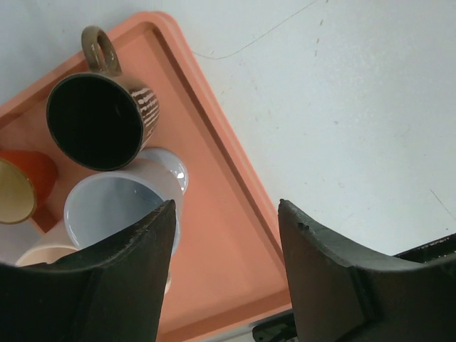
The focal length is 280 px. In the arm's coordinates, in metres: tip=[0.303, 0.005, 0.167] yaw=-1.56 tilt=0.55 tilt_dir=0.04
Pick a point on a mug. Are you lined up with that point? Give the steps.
Mug: at (27, 171)
Going straight down, the gripper lands at: (230, 151)
Offset right in the image ≈ -0.173 m
Offset up in the image ≈ -0.007 m
Image right, in the arm's axes = (cos(yaw), sin(yaw)) = (cos(-1.56), sin(-1.56)) = (0.011, -1.000)
Image up, in the arm's axes = (-sin(yaw), cos(yaw)) = (1.000, 0.011)
Move = offset right * image right + offset up * image up = -0.173 * (0.011, -1.000) + (-0.007) * (1.000, 0.011) = (-0.009, 0.173) m
Goal = tip + move = (0.303, 0.005) + (-0.009, 0.173) = (0.294, 0.178) m
Length of the move = sqrt((-0.009)^2 + 0.173^2) = 0.173 m
Lined up (within 0.02 m)? 0.173 >= 0.02, so no
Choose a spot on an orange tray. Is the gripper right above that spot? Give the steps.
Orange tray: at (229, 284)
Going straight down, the gripper lands at: (230, 151)
Offset right in the image ≈ -0.005 m
Offset up in the image ≈ -0.176 m
Image right, in the arm's axes = (cos(yaw), sin(yaw)) = (cos(-1.56), sin(-1.56)) = (0.011, -1.000)
Image up, in the arm's axes = (-sin(yaw), cos(yaw)) = (1.000, 0.011)
Move = offset right * image right + offset up * image up = -0.005 * (0.011, -1.000) + (-0.176) * (1.000, 0.011) = (-0.176, 0.003) m
Goal = tip + move = (0.303, 0.005) + (-0.176, 0.003) = (0.127, 0.008) m
Length of the move = sqrt((-0.176)^2 + 0.003^2) = 0.176 m
Lined up (within 0.02 m)? 0.176 >= 0.02, so no
